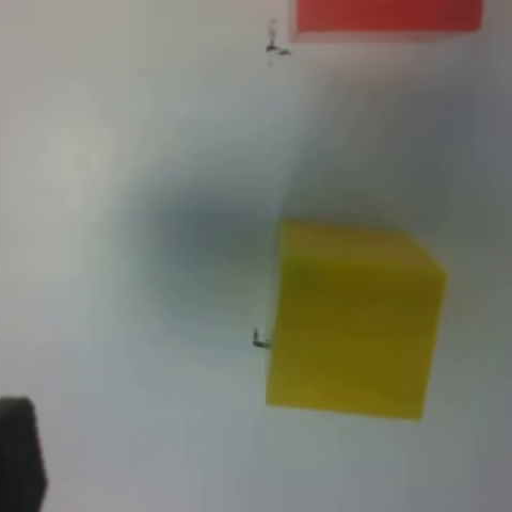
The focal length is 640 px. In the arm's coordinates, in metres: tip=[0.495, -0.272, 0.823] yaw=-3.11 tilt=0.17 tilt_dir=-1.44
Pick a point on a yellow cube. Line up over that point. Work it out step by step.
Yellow cube: at (351, 317)
Going straight down, the gripper lands at: (284, 354)
Gap right in the image ≈ 0.016 m
Gap up in the image ≈ 0.009 m
Image right, in the arm's axes = (cos(yaw), sin(yaw)) = (cos(-3.11), sin(-3.11)) = (-1.000, -0.032)
Image up, in the arm's axes = (-sin(yaw), cos(yaw)) = (0.032, -1.000)
Move = gap right × image right + gap up × image up = 0.016 × (-1.000, -0.032) + 0.009 × (0.032, -1.000) = (-0.016, -0.010) m
Goal = tip + move = (0.495, -0.272) + (-0.016, -0.010) = (0.479, -0.282) m
Distance to move = √((-0.016)² + (-0.010)²) = 0.019 m
Lined up before the move (within 0.02 m)? 0.019 < 0.02, so yes
